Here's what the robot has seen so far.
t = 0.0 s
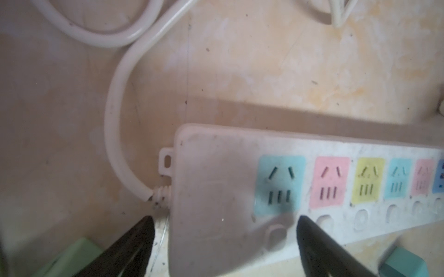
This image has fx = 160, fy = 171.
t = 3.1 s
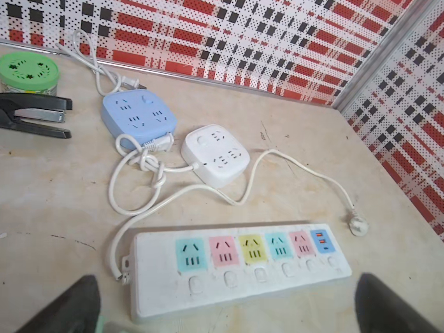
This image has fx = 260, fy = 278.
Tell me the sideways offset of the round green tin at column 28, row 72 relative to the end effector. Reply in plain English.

Lining my fingers up with the round green tin at column 28, row 72 takes a sideways move of 0.261 metres left.

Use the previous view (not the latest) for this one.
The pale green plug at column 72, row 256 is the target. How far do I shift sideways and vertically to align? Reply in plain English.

In the wrist camera view, aligning the jaws with the pale green plug at column 72, row 256 takes a move of 0.081 metres left and 0.003 metres down.

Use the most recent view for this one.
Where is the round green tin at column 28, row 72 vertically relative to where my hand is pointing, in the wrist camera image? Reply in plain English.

In tool coordinates, the vertical delta from the gripper's pointing axis to the round green tin at column 28, row 72 is 0.008 metres up.

